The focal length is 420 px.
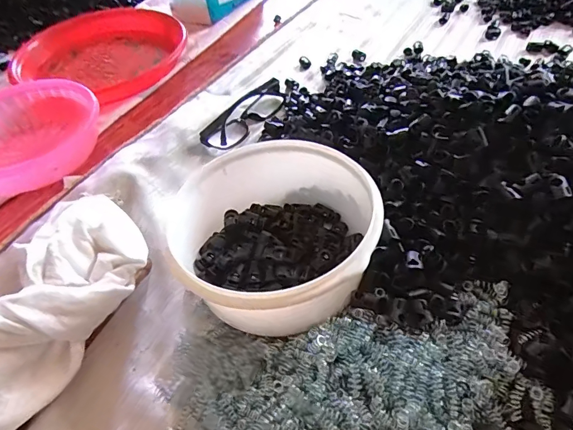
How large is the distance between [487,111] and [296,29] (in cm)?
42.0

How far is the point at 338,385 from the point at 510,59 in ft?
1.66

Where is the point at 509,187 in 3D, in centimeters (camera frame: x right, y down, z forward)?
(16.8, -2.1, 31.3)

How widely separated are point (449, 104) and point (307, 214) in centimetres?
15.7

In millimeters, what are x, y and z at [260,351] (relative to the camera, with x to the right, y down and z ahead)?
(-19, 101, 307)

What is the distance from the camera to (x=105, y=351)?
343mm

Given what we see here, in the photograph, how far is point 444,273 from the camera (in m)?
0.30

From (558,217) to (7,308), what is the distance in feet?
1.31

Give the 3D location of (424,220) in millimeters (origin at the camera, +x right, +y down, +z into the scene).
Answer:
(107, 4, 324)

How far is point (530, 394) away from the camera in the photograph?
275mm

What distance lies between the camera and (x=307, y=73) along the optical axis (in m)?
0.59

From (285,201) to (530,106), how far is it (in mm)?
224

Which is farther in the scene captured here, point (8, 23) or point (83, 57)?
point (8, 23)

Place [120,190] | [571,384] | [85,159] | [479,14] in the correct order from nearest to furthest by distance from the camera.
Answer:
[571,384], [120,190], [85,159], [479,14]

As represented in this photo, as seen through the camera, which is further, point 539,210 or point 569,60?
point 569,60

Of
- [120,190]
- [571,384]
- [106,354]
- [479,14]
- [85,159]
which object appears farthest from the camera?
[479,14]

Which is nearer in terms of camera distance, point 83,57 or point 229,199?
point 229,199

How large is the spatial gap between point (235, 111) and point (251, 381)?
1.120 feet

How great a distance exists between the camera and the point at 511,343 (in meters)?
0.29

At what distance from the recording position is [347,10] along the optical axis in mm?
702

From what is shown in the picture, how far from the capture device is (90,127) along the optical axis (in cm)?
49.2

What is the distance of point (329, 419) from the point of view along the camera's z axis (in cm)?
26.7

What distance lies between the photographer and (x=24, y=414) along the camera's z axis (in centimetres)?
28.9
